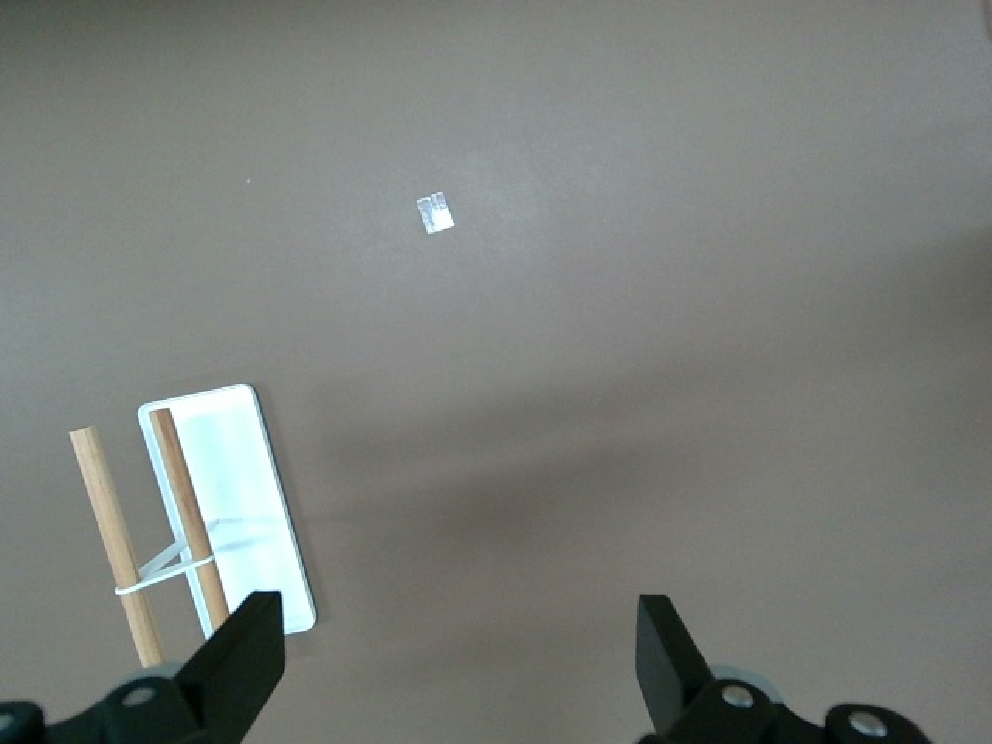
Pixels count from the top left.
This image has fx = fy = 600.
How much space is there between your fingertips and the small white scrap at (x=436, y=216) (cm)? Roughly 40.0 cm.
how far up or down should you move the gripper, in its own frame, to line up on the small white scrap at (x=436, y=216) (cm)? It's 16.9 cm up.
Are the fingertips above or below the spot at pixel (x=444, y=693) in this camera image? In the camera image, the fingertips are above the spot at pixel (x=444, y=693).
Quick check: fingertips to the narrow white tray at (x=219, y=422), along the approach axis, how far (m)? Estimated 0.370 m.
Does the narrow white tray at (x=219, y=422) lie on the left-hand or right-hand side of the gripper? I'm going with left.
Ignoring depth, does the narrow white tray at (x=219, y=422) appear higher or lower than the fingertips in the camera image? The narrow white tray at (x=219, y=422) is higher in the camera image.
